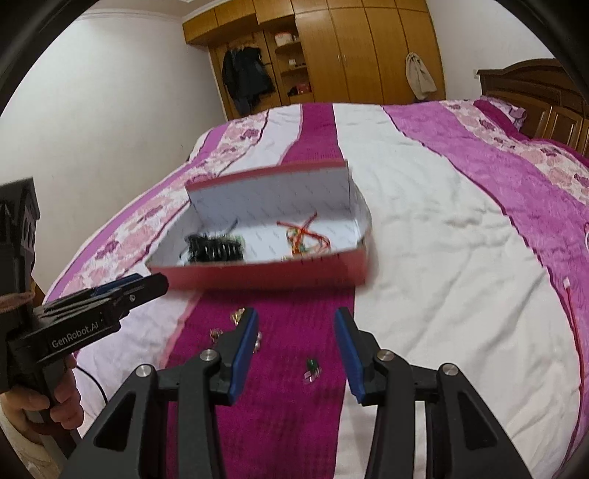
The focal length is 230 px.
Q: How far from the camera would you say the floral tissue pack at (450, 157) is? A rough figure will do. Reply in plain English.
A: I can't answer that: there isn't a floral tissue pack in the photo.
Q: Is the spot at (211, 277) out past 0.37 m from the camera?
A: No.
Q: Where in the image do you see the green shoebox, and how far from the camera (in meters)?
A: There isn't a green shoebox in this view.
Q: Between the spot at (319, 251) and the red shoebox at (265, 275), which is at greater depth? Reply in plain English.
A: The spot at (319, 251) is the more distant one.
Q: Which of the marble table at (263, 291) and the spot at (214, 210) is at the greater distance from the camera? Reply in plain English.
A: No marble table in view, so I can't say.
